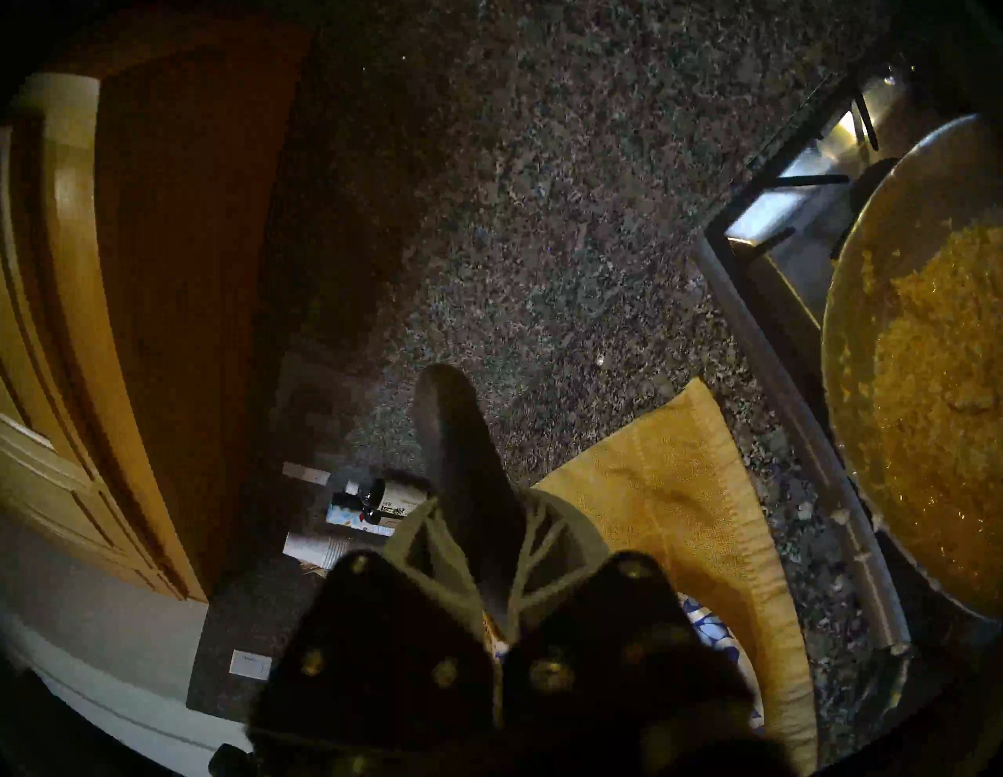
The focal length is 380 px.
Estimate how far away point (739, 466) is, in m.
0.289
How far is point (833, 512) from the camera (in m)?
0.214
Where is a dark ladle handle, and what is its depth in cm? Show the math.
Position in the image: (482, 514)
Opposite edges: (440, 505), (507, 478)
Size in the image = √((507 − 440)² + (505 − 478)²) = 72 px
Real size ≈ 1.8 cm
Depth = focal length × real size / size in the image = 380 × 1.8 / 72 = 9.5 cm
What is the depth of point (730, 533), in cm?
27.5
